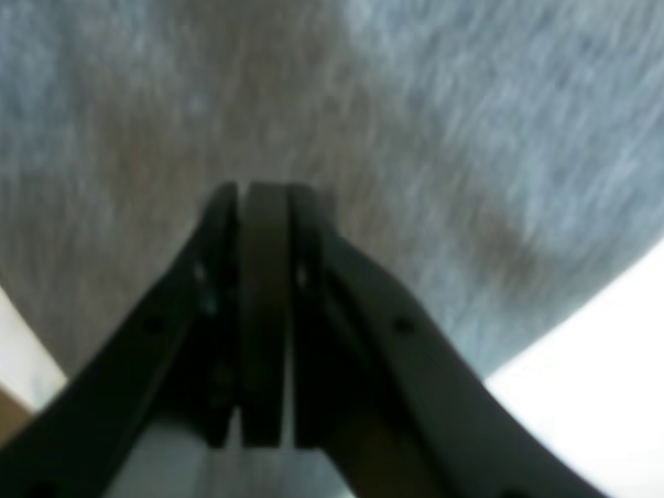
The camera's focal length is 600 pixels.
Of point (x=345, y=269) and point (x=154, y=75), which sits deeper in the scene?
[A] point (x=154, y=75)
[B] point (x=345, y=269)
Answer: [A]
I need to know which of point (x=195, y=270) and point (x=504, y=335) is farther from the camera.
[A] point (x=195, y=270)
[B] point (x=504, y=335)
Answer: [B]
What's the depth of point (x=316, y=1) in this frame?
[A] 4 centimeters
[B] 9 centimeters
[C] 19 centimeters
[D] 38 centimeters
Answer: [C]
